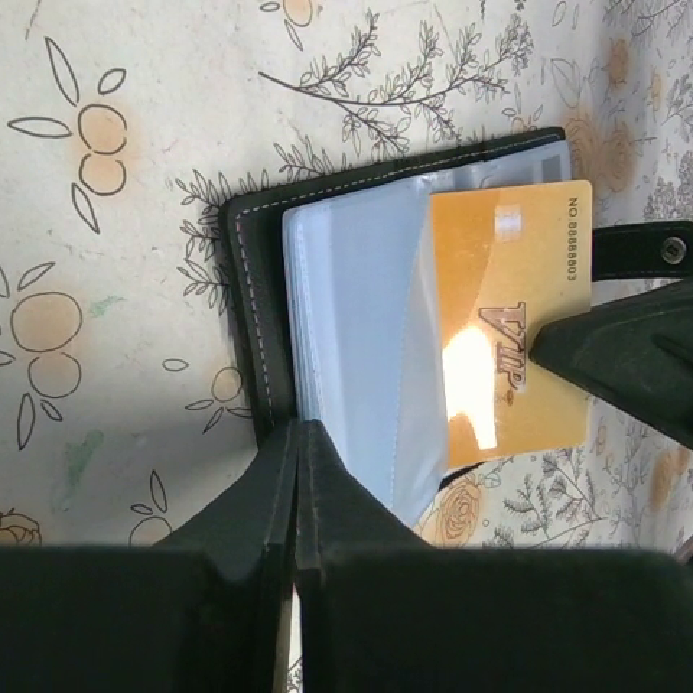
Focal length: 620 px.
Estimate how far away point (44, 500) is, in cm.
11.5
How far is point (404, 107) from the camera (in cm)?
17.0
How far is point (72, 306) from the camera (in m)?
0.114
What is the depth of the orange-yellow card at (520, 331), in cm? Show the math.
Physical span ≈ 8.4 cm
Edges: (510, 188), (529, 450)
Span in pixels = sqrt((529 - 510)^2 + (450 - 188)^2) = 263 px
Depth = focal length * physical span / span in pixels = 620 * 8.4 / 263 = 19.8 cm
